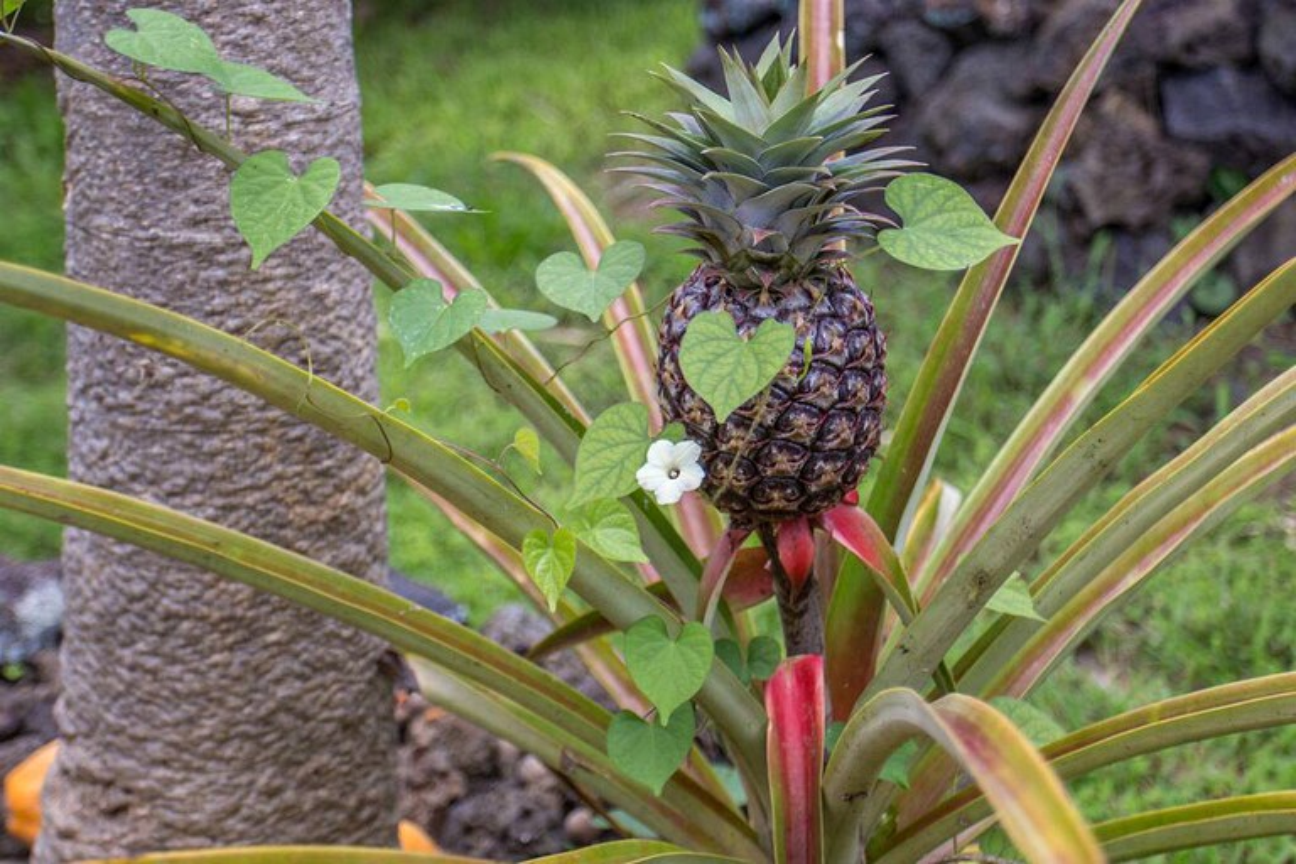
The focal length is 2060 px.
Question: From the image, estimate how long the pineapple really is.
Answer: I'd say 24.2 cm.

Question: how wide would u say the spiky pineapple crown is
Answer: My estimate is 14.7 cm.

Question: What's the distance to the spiky pineapple crown from the camera position?
Answer: The camera is 103.3 cm from the spiky pineapple crown.

